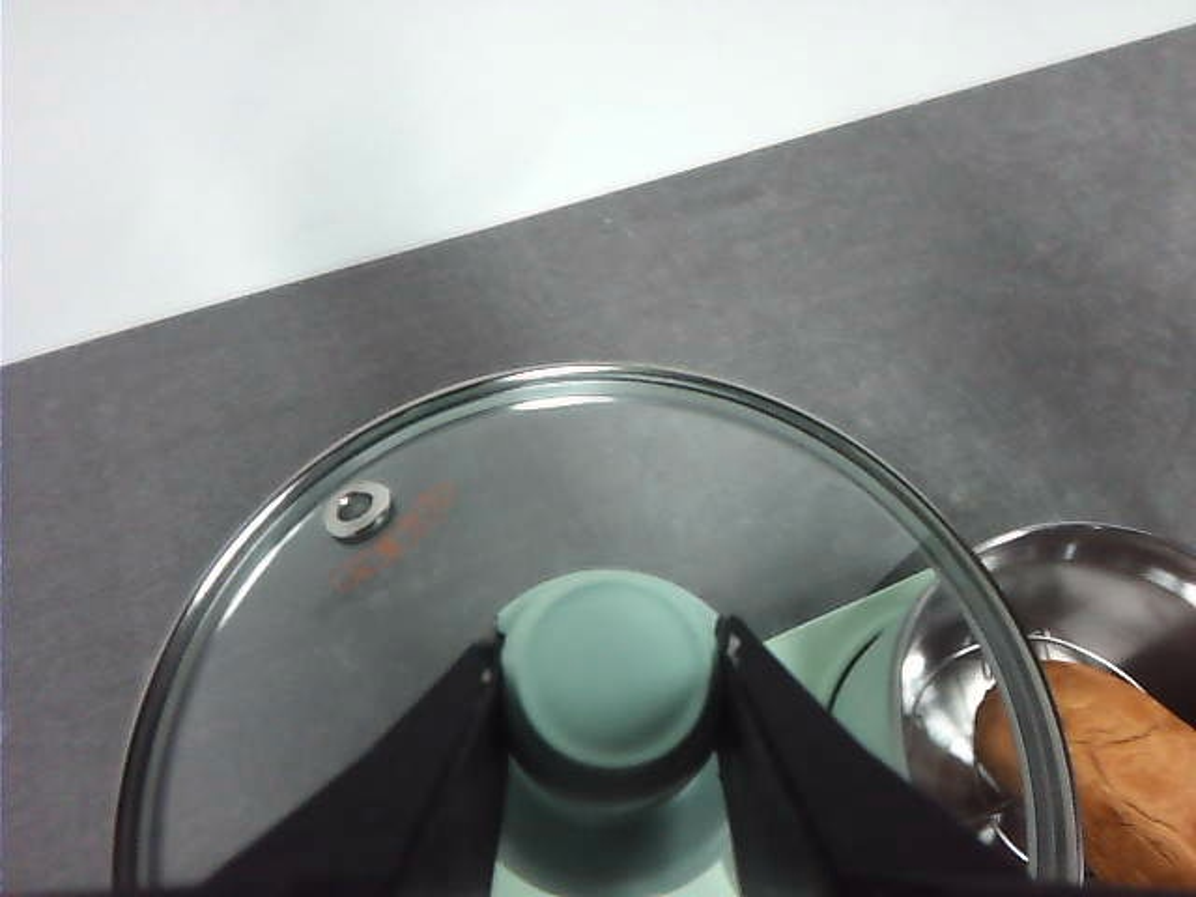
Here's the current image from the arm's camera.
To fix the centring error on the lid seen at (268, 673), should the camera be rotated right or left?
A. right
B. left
B

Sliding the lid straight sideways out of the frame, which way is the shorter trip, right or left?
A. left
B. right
A

